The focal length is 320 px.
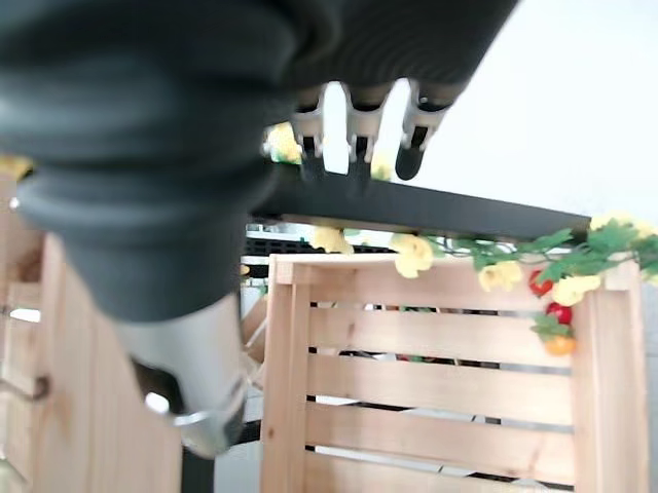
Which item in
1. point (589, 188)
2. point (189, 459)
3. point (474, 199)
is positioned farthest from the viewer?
point (589, 188)

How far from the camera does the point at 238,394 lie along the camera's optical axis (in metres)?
0.093

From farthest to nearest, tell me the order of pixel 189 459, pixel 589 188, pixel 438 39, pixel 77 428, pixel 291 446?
pixel 589 188, pixel 291 446, pixel 189 459, pixel 77 428, pixel 438 39

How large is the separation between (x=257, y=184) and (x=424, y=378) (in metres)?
0.445

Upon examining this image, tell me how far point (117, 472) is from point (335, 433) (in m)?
0.376

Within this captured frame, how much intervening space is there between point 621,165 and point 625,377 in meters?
0.549

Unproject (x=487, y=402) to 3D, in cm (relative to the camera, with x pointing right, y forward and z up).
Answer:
(22.6, 42.1, -18.0)

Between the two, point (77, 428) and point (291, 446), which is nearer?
point (77, 428)

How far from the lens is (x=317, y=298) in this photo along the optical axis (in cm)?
49.1

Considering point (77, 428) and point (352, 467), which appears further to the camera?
point (352, 467)

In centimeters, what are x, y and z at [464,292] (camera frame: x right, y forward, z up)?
(20.8, 44.8, -4.1)

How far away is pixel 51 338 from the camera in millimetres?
129

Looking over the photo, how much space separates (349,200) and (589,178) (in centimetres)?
76.8

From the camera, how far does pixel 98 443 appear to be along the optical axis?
0.443 feet

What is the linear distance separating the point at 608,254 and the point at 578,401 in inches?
7.74

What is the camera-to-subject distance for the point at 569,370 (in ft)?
1.338

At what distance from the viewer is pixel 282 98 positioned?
64 millimetres

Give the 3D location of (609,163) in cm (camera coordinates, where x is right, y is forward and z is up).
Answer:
(60.9, 66.6, 20.3)

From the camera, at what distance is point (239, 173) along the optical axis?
0.062 m

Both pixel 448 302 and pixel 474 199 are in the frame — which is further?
pixel 448 302

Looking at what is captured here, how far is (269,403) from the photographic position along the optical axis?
1.272ft

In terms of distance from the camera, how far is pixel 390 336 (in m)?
0.461

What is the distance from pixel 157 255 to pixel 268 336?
0.344 m
